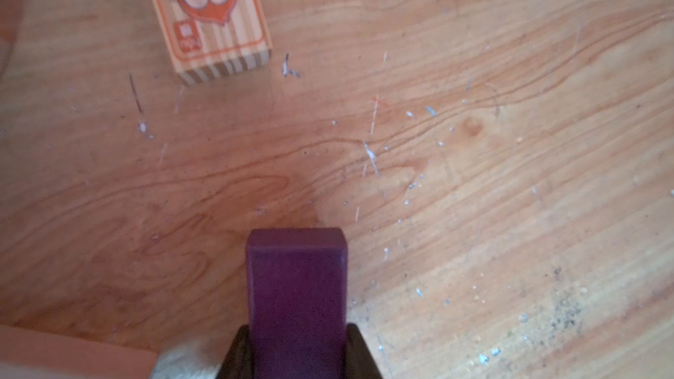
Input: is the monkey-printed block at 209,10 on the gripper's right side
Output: no
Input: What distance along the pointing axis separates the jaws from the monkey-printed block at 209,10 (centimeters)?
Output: ~3.2 centimeters
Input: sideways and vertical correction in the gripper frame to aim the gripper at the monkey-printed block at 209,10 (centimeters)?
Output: left: 2.7 centimeters; up: 9.4 centimeters
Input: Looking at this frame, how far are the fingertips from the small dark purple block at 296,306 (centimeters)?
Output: ~2.3 centimeters
